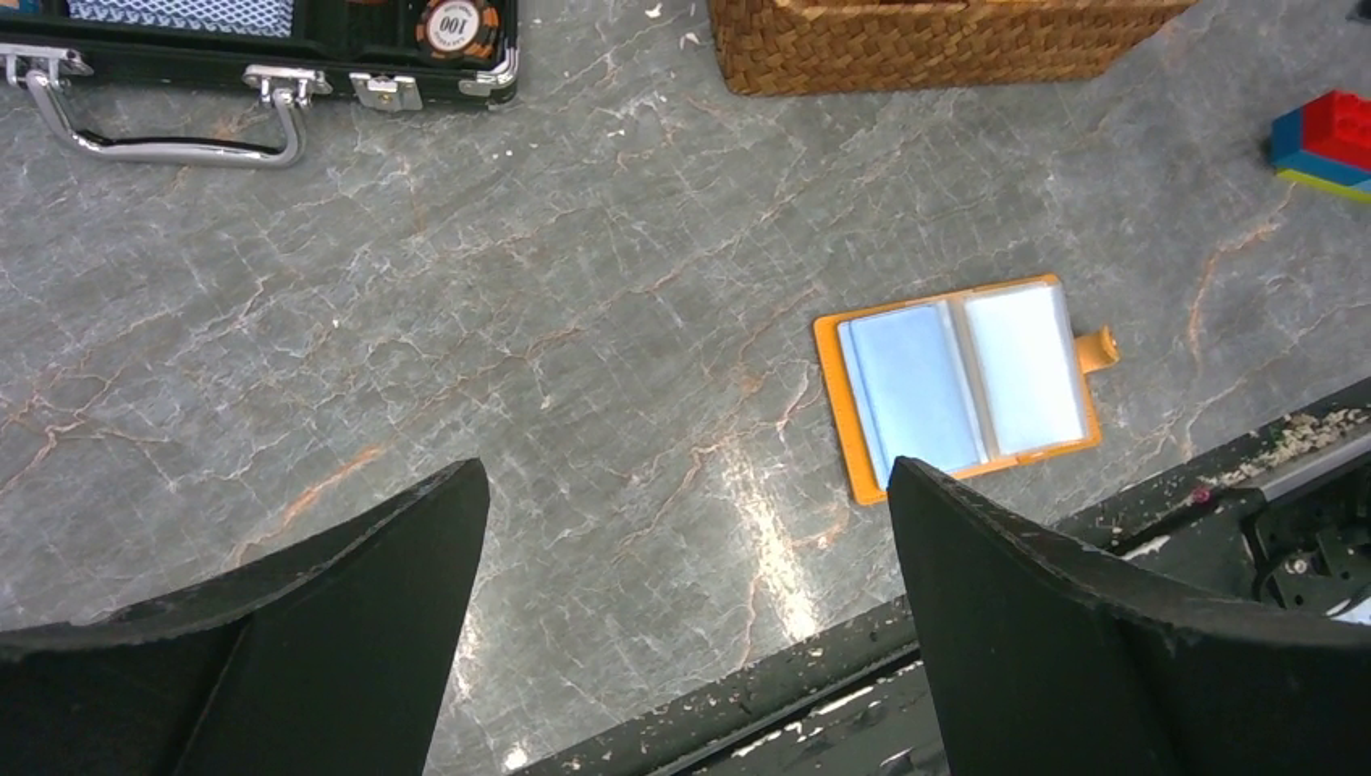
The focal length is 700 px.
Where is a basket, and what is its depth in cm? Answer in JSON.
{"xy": [797, 47], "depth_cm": 34.6}
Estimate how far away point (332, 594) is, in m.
0.085
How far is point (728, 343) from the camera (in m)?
0.374
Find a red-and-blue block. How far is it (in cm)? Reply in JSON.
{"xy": [1321, 133], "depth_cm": 43.0}
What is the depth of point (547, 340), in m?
0.355
